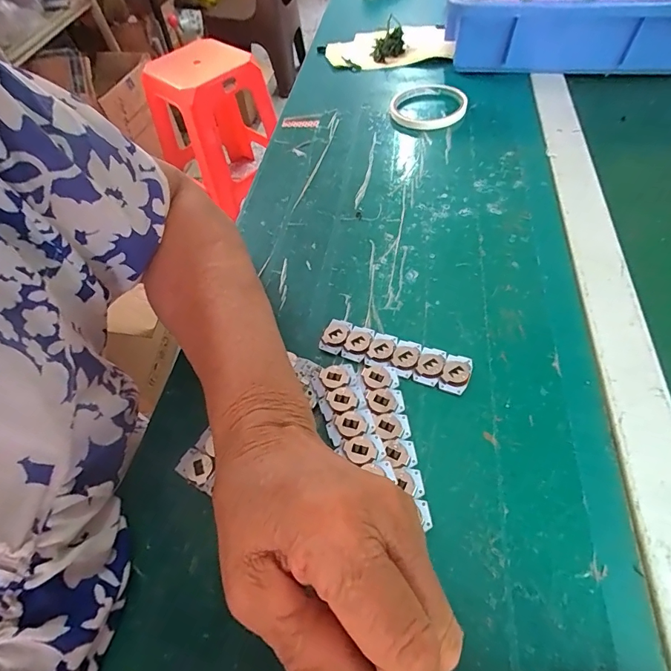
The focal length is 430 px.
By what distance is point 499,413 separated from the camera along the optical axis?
27.5 centimetres

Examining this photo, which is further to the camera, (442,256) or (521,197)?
(521,197)

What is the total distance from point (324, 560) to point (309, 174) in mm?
410

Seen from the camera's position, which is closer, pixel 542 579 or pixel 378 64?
pixel 542 579

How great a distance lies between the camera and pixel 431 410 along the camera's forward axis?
0.281 m

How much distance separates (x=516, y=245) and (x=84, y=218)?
1.060 ft

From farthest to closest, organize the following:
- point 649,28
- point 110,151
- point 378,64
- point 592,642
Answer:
1. point 378,64
2. point 649,28
3. point 110,151
4. point 592,642

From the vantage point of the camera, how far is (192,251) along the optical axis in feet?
0.942

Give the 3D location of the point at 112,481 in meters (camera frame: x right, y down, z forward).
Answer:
(-0.132, 0.087, 0.254)

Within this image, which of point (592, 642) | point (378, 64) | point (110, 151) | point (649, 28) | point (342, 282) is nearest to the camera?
point (592, 642)

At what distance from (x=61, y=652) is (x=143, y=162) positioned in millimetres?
275

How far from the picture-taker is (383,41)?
1.959 ft

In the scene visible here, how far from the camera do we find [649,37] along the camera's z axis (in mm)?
477

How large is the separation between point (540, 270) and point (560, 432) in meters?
0.142

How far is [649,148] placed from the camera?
0.562m

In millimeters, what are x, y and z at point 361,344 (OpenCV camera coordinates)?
(19, 6, 310)

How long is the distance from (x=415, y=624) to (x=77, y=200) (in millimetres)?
262

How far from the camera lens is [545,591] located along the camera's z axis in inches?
8.53

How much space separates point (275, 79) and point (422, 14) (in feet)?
5.381

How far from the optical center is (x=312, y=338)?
322 mm

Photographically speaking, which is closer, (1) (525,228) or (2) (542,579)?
(2) (542,579)

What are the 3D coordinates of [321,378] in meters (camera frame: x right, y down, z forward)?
(-0.009, 0.030, 0.293)

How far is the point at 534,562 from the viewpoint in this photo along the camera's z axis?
22.5 centimetres
